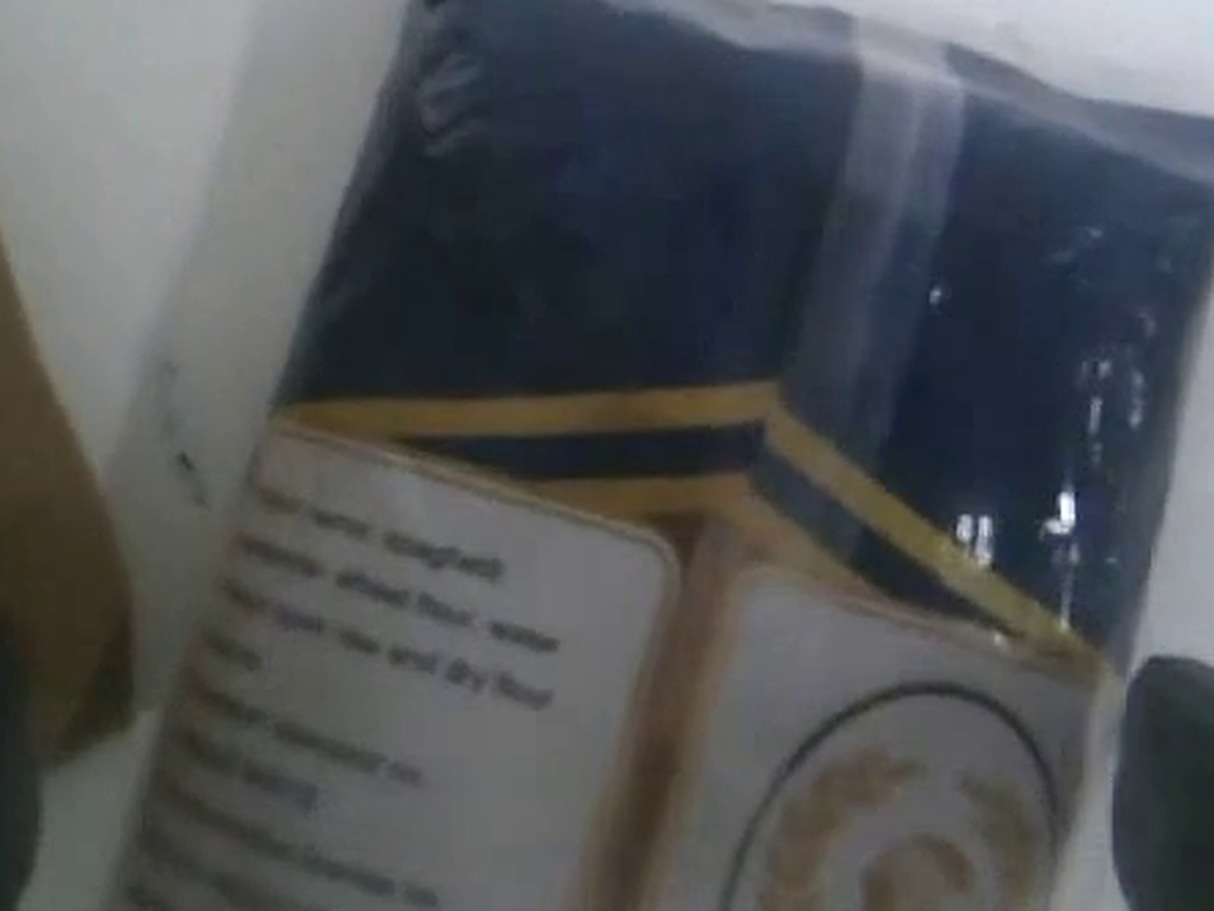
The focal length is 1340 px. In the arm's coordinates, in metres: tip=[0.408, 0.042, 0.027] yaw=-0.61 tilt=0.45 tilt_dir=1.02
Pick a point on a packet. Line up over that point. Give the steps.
Packet: pixel (745, 315)
Spot straight below the gripper: (570, 747)
Error right in the image ≈ 0.015 m
Error up in the image ≈ 0.038 m
Image right, in the arm's axes = (cos(yaw), sin(yaw)) = (cos(-0.61), sin(-0.61)) = (0.820, -0.573)
Image up, in the arm's axes = (-sin(yaw), cos(yaw)) = (0.573, 0.820)
Move = error right · image right + error up · image up = 0.015 · (0.820, -0.573) + 0.038 · (0.573, 0.820) = (0.034, 0.023) m
Goal = tip + move = (0.408, 0.042) + (0.034, 0.023) = (0.442, 0.065) m
Distance to move = √(0.034² + 0.023²) = 0.041 m
Lined up already (within 0.02 m)? 0.041 ≥ 0.02, so no
